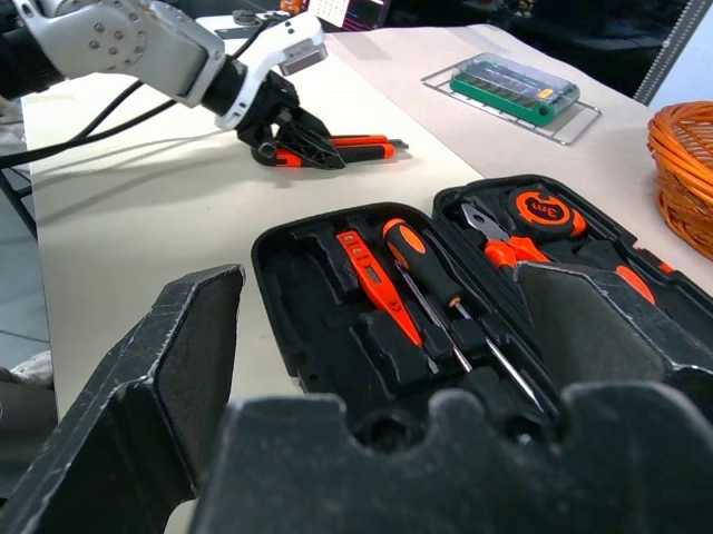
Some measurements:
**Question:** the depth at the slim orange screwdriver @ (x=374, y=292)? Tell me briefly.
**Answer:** Seen from the camera, the slim orange screwdriver @ (x=374, y=292) lies at a depth of 0.277 meters.

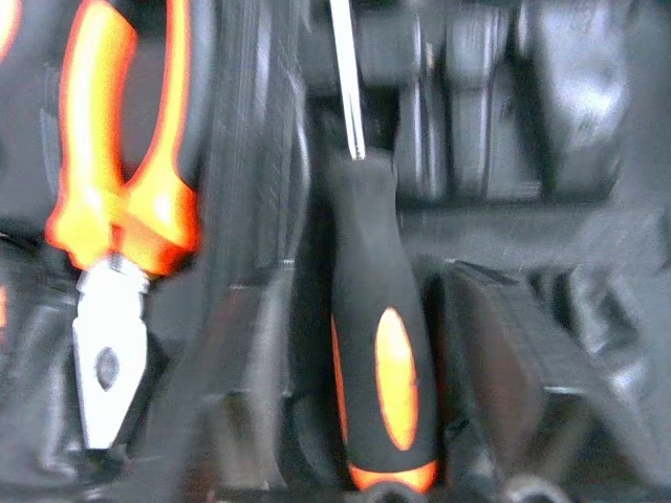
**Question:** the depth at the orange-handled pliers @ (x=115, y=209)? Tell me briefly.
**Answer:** Seen from the camera, the orange-handled pliers @ (x=115, y=209) lies at a depth of 0.111 meters.

